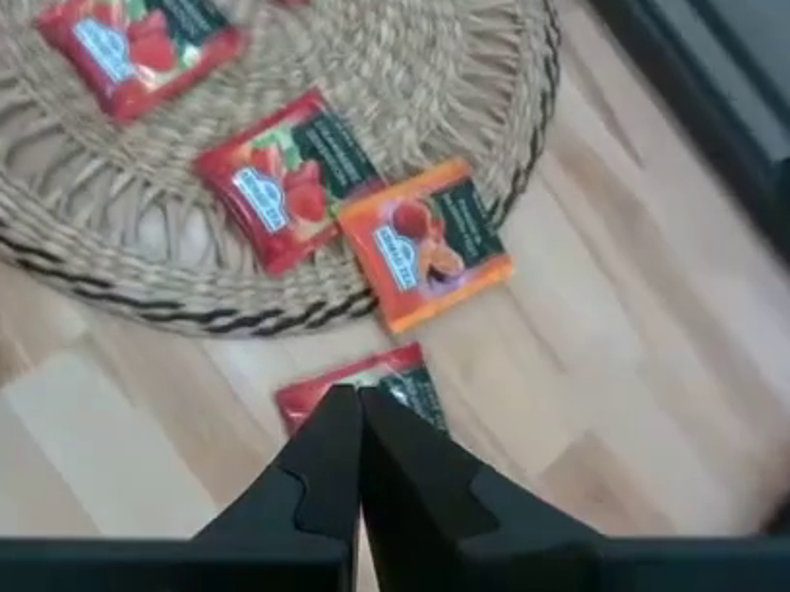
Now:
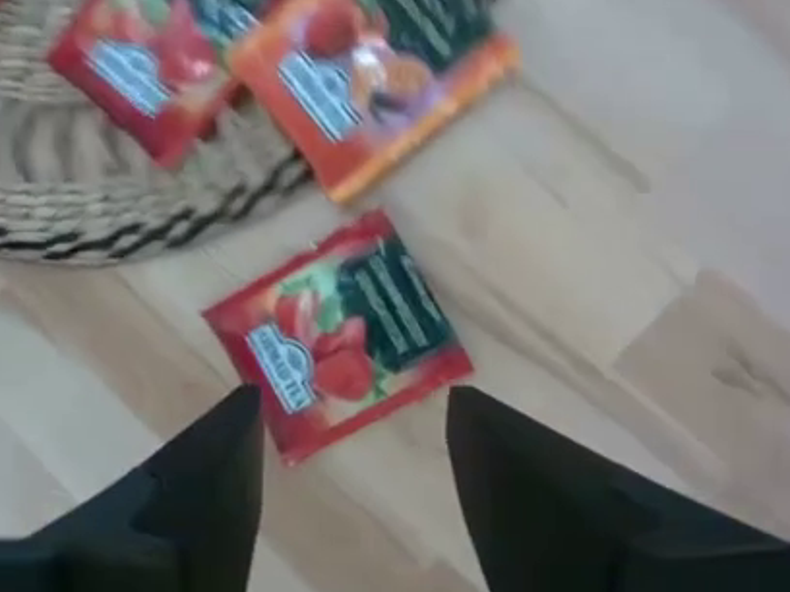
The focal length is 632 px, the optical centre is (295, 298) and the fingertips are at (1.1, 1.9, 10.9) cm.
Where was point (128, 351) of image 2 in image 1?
[198, 412]
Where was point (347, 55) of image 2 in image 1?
[419, 237]
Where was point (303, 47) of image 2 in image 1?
[391, 221]
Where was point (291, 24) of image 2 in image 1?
[384, 204]
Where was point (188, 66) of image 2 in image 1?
[308, 207]
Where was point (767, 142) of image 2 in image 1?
[622, 363]
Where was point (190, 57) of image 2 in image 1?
[311, 201]
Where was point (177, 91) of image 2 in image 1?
[295, 222]
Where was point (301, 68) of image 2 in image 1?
[388, 235]
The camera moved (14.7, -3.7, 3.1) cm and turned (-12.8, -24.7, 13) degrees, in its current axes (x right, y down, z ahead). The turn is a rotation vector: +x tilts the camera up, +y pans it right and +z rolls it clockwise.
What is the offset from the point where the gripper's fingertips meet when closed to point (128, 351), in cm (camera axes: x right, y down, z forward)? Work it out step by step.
Same point in image 1: (198, 412)
Lens distortion: small
Without the rotation = (198, 412) rotated by (12.8, 24.7, -13) degrees = (487, 257)
Disparity in x = 487 - 128 = 359 px
Pixels from centre = 487 - 295 = 192 px
Depth = (focal length · move right - pixels from centre · move ahead) / disparity = (632 · 14.7 - 192 · 3.1) / 359 = (9290.4 - 595.2) / 359 = 8695.2 / 359 = 24.2 cm
Right of the camera = (x - centre x) · depth / focal length = (128 - 295) · 24.2 / 632 = -6.4 cm
Down from the camera = (y - centre y) · depth / focal length = (351 - 298) · 24.2 / 632 = 2.0 cm
Offset = (right, down, depth) - fingertips = (-6.4, 2.0, 24.2) - (1.1, 1.9, 10.9) = (-7.5, 0.1, 13.3) cm
If I closed now, would that point be between the fingertips? no
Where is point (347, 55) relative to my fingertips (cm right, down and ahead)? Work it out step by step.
Same point in image 1: (419, 237)
Lens distortion: small
Without the rotation = (419, 237) rotated by (12.8, 24.7, -13) degrees = (726, -13)
Disparity in x = 726 - 347 = 379 px
Pixels from centre = 726 - 295 = 431 px
Depth = (focal length · move right - pixels from centre · move ahead) / disparity = (632 · 14.7 - 431 · 3.1) / 379 = (9290.4 - 1336.1) / 379 = 7954.3 / 379 = 21.0 cm
Right of the camera = (x - centre x) · depth / focal length = (347 - 295) · 21.0 / 632 = 1.7 cm
Down from the camera = (y - centre y) · depth / focal length = (55 - 298) · 21.0 / 632 = -8.1 cm
Offset = (right, down, depth) - fingertips = (1.7, -8.1, 21.0) - (1.1, 1.9, 10.9) = (0.6, -10.0, 10.1) cm
If I closed now, would that point be between the fingertips? no
